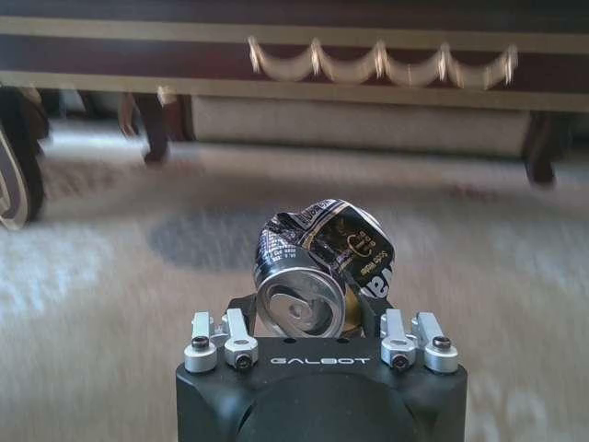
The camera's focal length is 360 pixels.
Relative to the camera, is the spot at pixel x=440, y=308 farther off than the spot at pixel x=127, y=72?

No.

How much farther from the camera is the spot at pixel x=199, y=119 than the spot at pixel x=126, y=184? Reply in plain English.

It's 25.1 in farther away.

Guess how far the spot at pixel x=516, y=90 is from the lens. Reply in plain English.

24.3 in or so.

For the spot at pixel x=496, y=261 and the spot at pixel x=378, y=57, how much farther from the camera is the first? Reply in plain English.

It's 4.4 in deeper.

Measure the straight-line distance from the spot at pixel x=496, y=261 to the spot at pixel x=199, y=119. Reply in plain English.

Roughly 59.5 in in a straight line.

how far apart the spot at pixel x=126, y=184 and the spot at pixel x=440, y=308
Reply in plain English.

It's about 39.7 in.

